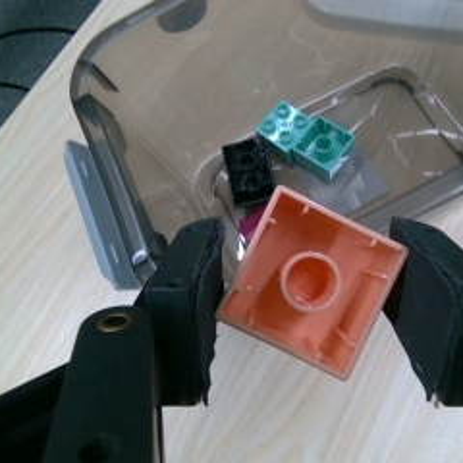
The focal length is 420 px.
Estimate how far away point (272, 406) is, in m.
0.272
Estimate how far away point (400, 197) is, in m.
0.167
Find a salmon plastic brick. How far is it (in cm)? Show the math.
Position in the image: (319, 267)
Opposite edges: (247, 251), (377, 315)
Size in the image = √((377 − 247)² + (315 − 251)²) = 145 px
Real size ≈ 3.2 cm
Distance = focal length × real size / size in the image = 420 × 3.2 / 145 = 9.3 cm
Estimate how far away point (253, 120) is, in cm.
33.6
